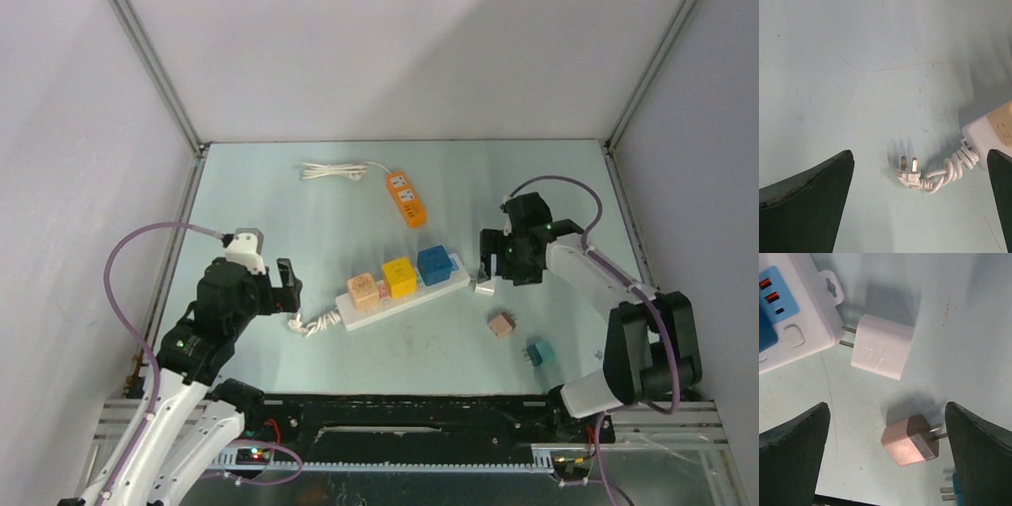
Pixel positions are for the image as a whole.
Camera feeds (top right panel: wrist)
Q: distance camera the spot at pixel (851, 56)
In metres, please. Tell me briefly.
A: I'd estimate 0.350m.
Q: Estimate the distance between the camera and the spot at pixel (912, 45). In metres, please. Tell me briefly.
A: Somewhere near 0.352m.
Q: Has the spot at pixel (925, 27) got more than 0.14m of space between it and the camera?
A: Yes.
